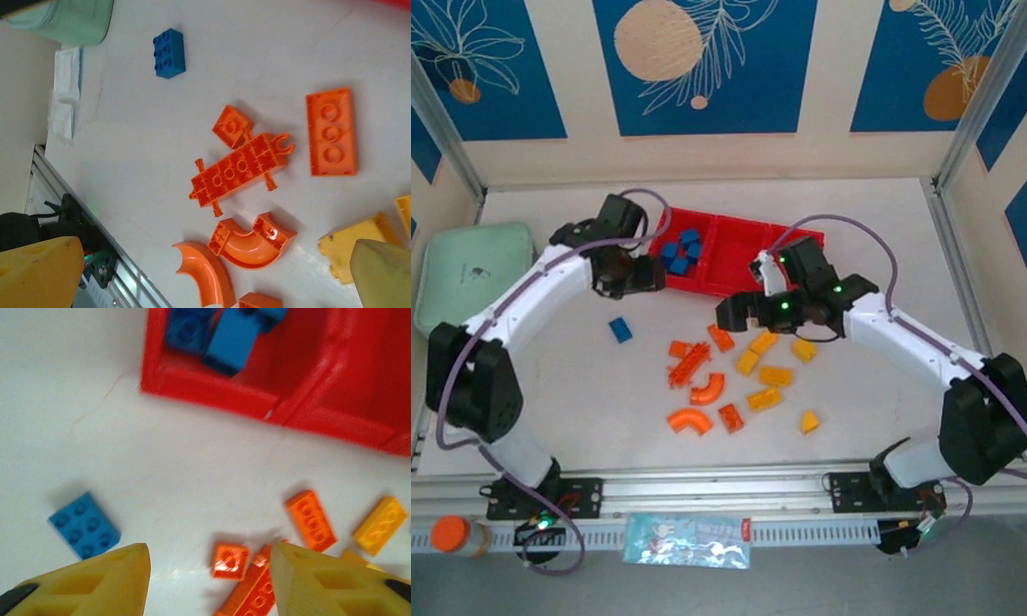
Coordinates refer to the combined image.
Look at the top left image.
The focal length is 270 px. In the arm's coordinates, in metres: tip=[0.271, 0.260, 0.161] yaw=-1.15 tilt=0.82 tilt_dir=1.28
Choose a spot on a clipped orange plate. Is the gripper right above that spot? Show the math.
Clipped orange plate: pixel (236, 172)
Spot straight below the gripper: (337, 203)
Error right in the image ≈ -0.082 m
Error up in the image ≈ 0.023 m
Image right, in the arm's axes = (cos(yaw), sin(yaw)) = (cos(-1.15), sin(-1.15)) = (0.408, -0.913)
Image up, in the arm's axes = (-sin(yaw), cos(yaw)) = (0.913, 0.408)
Move = error right · image right + error up · image up = -0.082 · (0.408, -0.913) + 0.023 · (0.913, 0.408) = (-0.012, 0.084) m
New position = tip + move = (0.271, 0.260) + (-0.012, 0.084) = (0.259, 0.344) m
Length of the move = √((-0.012)² + 0.084²) = 0.085 m
Lined up (within 0.02 m)? 0.085 ≥ 0.02, so no
